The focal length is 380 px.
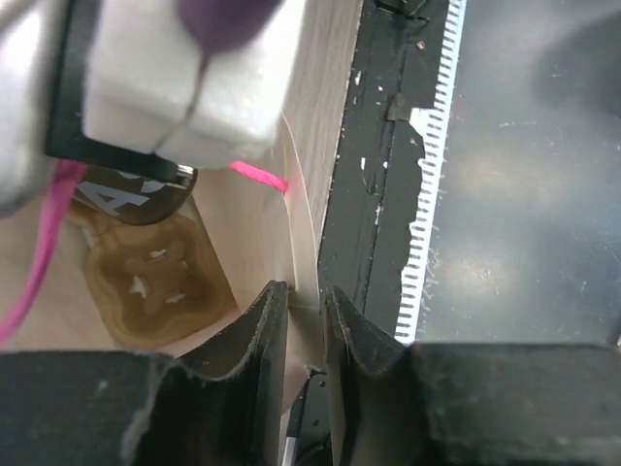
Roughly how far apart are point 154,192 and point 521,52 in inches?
19.37

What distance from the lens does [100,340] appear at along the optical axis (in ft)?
1.121

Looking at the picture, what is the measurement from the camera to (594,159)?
51.2 cm

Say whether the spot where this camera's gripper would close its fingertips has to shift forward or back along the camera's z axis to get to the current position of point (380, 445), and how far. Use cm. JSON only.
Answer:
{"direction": "back", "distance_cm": 10.4}

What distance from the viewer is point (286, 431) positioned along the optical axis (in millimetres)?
396

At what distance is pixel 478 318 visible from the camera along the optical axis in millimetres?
459

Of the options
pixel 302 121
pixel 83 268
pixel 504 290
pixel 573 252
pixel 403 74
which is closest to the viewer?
pixel 83 268

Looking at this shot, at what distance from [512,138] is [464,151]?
0.076 m

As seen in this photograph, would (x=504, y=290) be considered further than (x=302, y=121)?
Yes

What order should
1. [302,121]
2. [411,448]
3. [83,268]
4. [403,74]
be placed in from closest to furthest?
1. [411,448]
2. [83,268]
3. [302,121]
4. [403,74]

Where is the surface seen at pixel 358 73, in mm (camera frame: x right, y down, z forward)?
(52, -178, 418)

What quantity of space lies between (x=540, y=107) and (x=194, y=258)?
0.467 meters

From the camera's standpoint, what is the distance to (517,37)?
47.9 centimetres

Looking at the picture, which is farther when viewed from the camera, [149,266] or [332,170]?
[332,170]

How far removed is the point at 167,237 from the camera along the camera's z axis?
35.7cm

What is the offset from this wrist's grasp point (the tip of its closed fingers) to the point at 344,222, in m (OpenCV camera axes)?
(0.040, -0.031, 0.264)

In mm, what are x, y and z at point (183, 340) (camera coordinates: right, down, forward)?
(-116, 95, 344)

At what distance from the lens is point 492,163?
46.6cm

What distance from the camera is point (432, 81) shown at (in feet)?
1.447

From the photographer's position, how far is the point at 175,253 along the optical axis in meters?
0.357

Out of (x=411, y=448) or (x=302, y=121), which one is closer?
(x=411, y=448)

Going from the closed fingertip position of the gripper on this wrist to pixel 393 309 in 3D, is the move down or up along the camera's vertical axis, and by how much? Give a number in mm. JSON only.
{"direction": "down", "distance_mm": 65}

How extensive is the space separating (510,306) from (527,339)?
0.051 metres

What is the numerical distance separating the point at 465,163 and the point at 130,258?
0.382 meters

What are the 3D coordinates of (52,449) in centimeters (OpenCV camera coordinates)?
(-2.0, 1.6, 2.9)

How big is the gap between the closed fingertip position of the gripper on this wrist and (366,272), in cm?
27.8
